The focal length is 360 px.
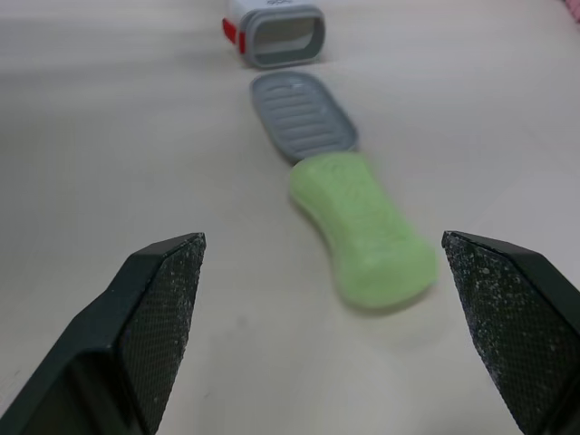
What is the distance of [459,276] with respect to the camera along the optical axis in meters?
0.095

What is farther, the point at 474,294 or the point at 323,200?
the point at 323,200

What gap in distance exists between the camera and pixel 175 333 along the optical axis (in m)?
0.079

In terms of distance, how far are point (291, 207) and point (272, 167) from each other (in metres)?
0.036

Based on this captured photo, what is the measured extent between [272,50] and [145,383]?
269mm

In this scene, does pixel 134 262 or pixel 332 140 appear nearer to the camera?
pixel 134 262

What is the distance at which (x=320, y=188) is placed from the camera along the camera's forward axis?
177 mm

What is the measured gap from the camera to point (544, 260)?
7.3 centimetres

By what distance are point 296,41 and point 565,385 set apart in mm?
280

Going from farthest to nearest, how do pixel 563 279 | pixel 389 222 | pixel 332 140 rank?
1. pixel 332 140
2. pixel 389 222
3. pixel 563 279

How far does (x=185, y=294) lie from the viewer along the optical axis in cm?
8.7

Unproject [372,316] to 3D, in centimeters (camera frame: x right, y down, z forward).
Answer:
(3.4, 4.2, 15.2)

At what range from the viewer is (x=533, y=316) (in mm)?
66

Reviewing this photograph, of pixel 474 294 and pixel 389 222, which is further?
pixel 389 222

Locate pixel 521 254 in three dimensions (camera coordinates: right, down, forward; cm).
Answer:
(4.9, 0.8, 7.5)

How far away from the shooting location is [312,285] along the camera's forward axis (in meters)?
0.163

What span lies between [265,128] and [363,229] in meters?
0.122

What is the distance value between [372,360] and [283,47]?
0.241m

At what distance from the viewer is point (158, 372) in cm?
7.0

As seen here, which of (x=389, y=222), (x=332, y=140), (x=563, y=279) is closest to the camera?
(x=563, y=279)

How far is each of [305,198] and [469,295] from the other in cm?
10.3

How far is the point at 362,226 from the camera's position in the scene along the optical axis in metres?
0.160

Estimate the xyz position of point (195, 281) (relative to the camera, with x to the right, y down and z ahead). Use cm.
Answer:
(-2.6, 1.7, 9.6)
